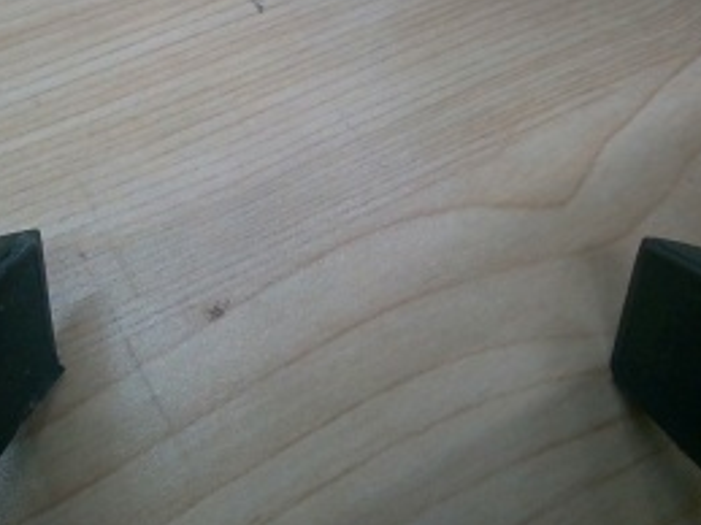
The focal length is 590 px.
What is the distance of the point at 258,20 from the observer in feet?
0.435

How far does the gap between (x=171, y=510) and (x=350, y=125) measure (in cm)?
8.0

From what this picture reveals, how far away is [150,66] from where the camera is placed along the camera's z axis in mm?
124

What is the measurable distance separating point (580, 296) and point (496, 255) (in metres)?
0.016

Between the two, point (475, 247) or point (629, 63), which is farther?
point (629, 63)

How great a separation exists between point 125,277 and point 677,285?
87mm

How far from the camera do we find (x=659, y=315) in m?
0.085

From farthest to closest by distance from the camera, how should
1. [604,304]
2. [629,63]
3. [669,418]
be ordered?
[629,63]
[604,304]
[669,418]

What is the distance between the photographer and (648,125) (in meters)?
0.132

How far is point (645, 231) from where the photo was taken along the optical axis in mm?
121

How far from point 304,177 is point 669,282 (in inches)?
2.55

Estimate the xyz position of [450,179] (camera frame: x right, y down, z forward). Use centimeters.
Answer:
(2.0, -1.7, 12.1)

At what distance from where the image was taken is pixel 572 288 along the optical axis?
11.5 cm

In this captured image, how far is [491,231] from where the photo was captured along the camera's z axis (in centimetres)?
11.7

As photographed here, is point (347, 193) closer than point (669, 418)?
No

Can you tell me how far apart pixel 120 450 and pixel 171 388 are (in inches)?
0.50

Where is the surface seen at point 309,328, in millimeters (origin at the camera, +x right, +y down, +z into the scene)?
(-8, 12, 105)

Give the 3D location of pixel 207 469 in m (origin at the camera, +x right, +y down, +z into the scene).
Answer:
(-0.023, 0.033, 0.094)

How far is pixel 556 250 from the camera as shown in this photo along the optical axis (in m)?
0.117

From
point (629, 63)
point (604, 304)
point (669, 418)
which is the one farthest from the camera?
point (629, 63)

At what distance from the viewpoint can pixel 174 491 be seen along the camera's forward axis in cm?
9.2

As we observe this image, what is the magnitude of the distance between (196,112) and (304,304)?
0.048m
